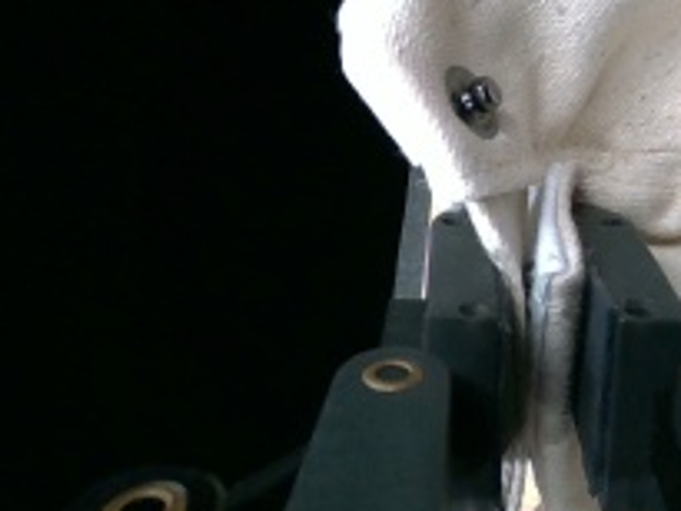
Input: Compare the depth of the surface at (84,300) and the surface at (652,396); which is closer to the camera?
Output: surface at (652,396)
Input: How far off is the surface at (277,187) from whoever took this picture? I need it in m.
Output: 1.220
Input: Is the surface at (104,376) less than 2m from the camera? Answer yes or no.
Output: Yes.
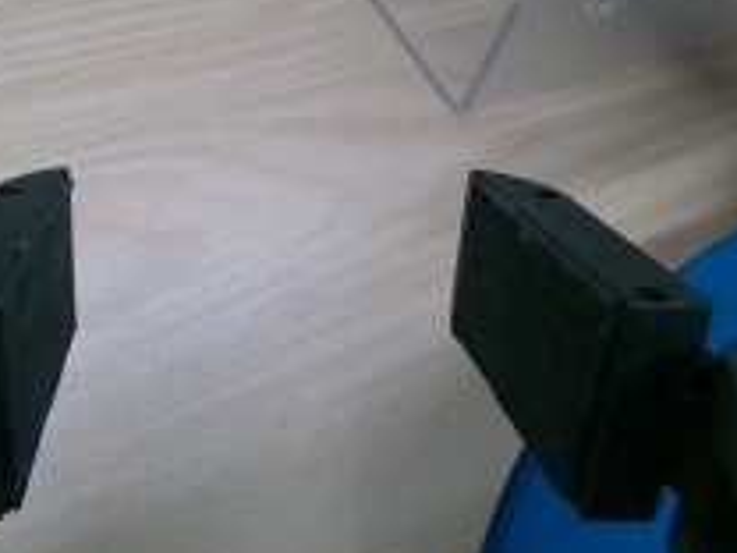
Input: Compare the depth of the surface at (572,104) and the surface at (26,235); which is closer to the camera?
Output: surface at (26,235)
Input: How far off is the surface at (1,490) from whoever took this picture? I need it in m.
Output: 0.074
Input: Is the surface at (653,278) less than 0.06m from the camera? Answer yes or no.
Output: No.
